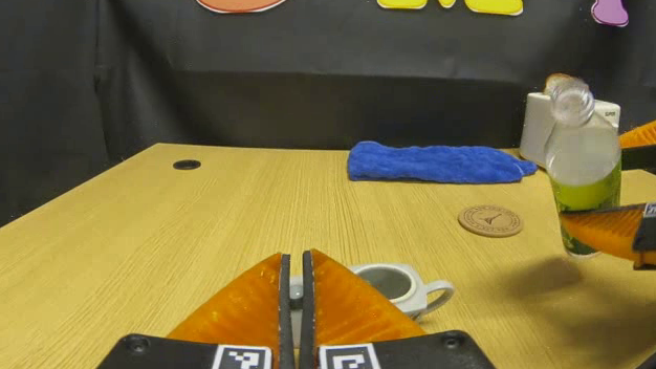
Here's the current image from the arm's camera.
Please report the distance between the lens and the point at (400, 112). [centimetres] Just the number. 68.0
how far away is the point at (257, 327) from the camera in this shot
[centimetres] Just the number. 9.6
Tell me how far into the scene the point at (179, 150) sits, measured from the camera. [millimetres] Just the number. 686
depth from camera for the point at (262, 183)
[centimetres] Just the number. 52.8
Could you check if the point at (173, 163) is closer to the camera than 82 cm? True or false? true
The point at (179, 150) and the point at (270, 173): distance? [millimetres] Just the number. 257
